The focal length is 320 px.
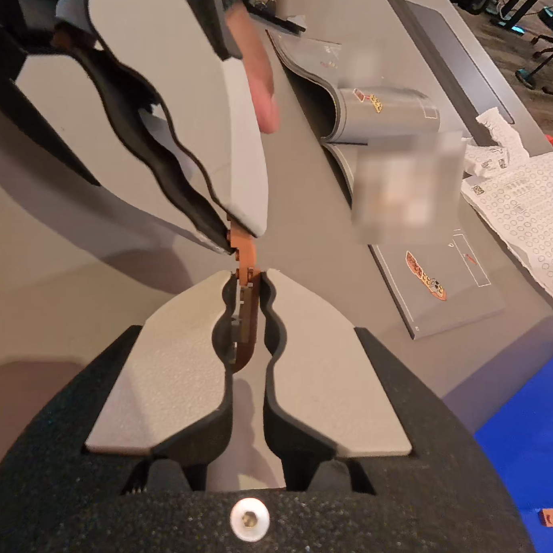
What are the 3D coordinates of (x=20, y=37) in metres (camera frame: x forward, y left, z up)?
(0.103, 0.083, 0.077)

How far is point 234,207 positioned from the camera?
114mm

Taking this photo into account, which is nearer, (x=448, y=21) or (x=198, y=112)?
(x=198, y=112)

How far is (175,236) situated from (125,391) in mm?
152

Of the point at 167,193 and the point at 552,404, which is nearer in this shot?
the point at 167,193

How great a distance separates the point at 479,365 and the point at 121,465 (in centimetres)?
28.8

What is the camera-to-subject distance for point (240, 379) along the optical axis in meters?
0.184

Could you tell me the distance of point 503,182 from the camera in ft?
1.282

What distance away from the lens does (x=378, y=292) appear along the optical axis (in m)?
0.260

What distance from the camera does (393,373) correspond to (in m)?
0.082

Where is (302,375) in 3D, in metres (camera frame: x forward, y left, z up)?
(0.079, -0.006, -0.025)

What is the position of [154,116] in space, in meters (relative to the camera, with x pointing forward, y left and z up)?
(0.227, 0.086, 0.112)

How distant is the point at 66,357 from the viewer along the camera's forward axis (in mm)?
152

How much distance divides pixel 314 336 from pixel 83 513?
6.5 cm

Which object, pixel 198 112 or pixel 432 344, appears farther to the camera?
pixel 432 344

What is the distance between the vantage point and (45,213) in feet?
0.593

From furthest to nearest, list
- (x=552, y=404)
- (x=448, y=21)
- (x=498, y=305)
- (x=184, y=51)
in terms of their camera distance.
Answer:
(x=448, y=21) > (x=498, y=305) > (x=552, y=404) > (x=184, y=51)

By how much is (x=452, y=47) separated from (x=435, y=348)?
532mm

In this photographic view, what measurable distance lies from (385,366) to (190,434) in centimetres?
5.1

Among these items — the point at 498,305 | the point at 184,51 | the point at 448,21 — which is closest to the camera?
the point at 184,51

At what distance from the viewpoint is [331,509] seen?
0.050 metres

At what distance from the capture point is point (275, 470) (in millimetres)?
170
